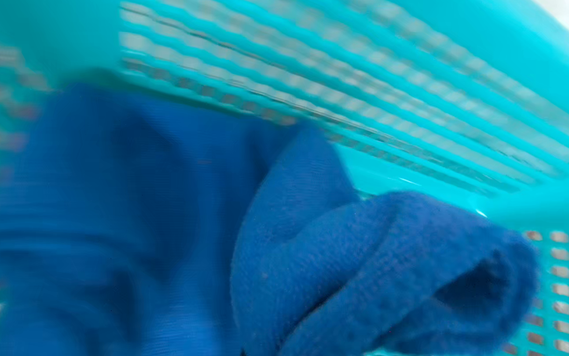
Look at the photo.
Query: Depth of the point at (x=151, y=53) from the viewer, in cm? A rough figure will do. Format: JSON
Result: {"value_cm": 11}
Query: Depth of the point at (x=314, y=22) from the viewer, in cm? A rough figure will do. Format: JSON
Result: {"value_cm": 9}
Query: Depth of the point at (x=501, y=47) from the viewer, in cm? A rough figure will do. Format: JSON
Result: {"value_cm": 10}
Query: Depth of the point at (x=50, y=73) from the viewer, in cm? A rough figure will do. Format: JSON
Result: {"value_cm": 11}
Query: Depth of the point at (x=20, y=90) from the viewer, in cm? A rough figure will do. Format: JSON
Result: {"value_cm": 10}
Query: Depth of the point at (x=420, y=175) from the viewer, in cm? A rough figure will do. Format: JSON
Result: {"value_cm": 19}
